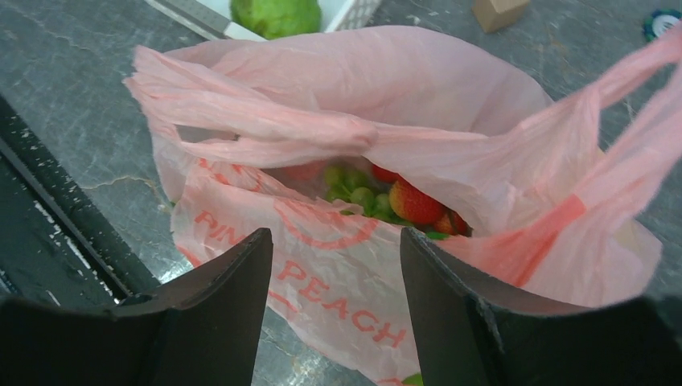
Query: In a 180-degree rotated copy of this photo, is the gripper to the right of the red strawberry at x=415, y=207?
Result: yes
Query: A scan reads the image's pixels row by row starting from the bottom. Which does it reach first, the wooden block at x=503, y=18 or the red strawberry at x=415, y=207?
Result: the red strawberry
